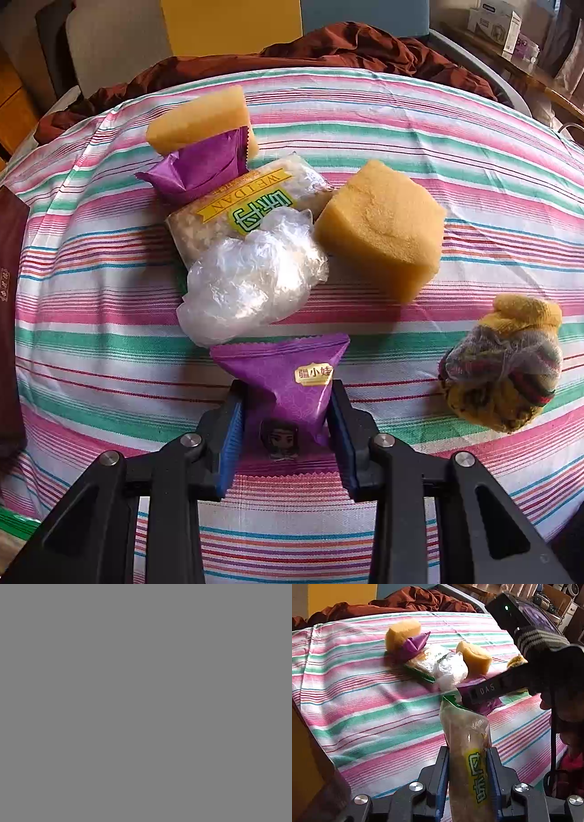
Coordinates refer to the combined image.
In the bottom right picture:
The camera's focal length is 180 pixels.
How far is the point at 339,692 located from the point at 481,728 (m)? 0.215 meters
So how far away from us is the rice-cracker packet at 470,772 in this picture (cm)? 10.0 centimeters
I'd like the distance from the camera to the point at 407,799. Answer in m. 0.071 meters
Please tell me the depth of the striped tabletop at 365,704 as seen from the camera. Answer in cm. 23.3 centimeters
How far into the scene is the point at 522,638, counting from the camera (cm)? 13.1 centimeters
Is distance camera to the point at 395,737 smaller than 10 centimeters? Nope
